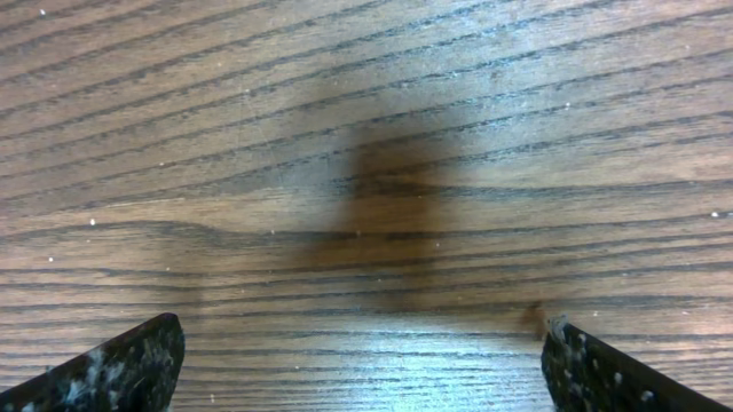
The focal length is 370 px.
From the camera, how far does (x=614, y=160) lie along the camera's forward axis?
9.4 cm

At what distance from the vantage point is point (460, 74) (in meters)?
0.094

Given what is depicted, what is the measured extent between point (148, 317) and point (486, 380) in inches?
4.07

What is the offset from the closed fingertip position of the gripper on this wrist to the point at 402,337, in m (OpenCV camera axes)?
(0.011, 0.004, 0.012)

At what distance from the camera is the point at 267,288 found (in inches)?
4.27

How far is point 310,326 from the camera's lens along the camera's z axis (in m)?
0.109

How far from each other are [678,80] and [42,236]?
181 mm

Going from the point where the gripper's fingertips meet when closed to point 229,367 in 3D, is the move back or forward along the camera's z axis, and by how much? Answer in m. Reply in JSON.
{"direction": "forward", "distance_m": 0.019}

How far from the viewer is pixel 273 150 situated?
0.102 m

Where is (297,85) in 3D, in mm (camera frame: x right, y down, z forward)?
(-19, -32, 99)

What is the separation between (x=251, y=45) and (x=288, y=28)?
0.011 m

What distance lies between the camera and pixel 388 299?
10.5cm

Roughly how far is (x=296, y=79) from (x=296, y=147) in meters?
0.018

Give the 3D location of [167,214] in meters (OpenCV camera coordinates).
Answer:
(-0.058, 0.002, 0.108)

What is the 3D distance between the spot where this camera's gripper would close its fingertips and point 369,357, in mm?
17

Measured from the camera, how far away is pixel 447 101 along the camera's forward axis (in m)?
0.095

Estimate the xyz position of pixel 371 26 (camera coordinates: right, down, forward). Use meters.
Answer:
(0.001, -0.046, 0.094)

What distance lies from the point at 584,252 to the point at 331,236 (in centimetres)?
6.8

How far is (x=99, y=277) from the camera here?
113 millimetres

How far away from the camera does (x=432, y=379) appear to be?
108 millimetres

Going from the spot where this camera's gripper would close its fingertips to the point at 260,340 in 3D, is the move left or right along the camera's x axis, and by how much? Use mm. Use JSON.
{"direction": "left", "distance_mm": 31}

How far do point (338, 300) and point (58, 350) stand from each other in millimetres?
94
